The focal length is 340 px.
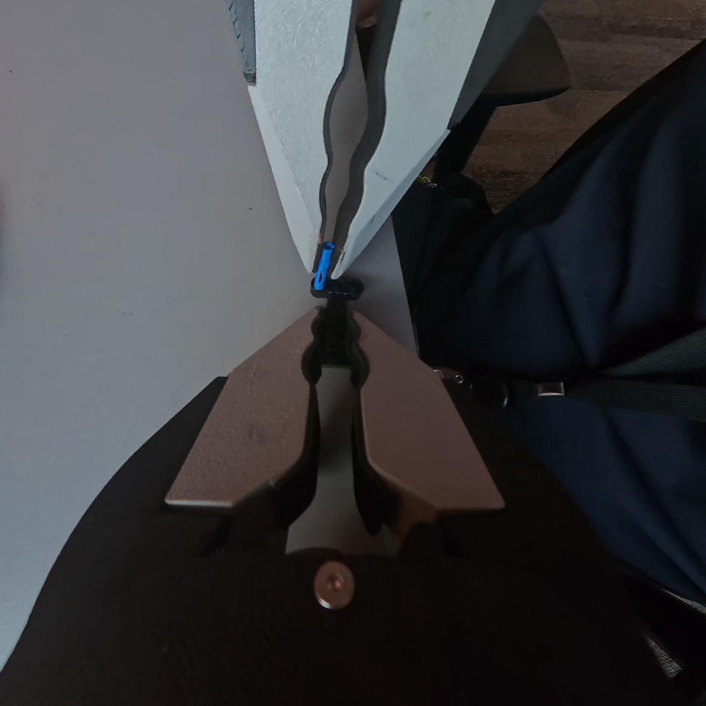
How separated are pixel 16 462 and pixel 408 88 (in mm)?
182

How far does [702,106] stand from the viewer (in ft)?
0.538

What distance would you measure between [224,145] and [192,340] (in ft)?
0.327

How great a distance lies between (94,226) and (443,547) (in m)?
0.178

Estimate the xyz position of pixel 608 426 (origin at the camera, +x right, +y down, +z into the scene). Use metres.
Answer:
(0.141, 0.040, 0.197)

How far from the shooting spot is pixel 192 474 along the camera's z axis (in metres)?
0.069

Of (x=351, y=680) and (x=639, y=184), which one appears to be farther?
(x=639, y=184)

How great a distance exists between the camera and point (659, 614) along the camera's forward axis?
332 millimetres

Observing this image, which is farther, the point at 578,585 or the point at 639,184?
the point at 639,184

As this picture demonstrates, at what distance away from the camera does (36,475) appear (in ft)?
0.395

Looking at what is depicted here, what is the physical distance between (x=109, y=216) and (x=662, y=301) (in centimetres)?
26.6

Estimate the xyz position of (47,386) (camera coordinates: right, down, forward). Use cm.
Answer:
(-11.8, 1.3, 12.7)

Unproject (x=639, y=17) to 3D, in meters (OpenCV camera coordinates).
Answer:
(1.239, -1.459, 1.510)

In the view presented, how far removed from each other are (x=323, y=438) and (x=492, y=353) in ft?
0.523

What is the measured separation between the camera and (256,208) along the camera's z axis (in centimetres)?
15.9

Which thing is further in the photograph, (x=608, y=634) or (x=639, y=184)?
(x=639, y=184)

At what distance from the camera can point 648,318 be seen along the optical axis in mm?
181

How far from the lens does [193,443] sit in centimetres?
7.5

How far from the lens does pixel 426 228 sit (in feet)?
1.207

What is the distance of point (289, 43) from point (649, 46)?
7.367ft

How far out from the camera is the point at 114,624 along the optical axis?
0.148ft
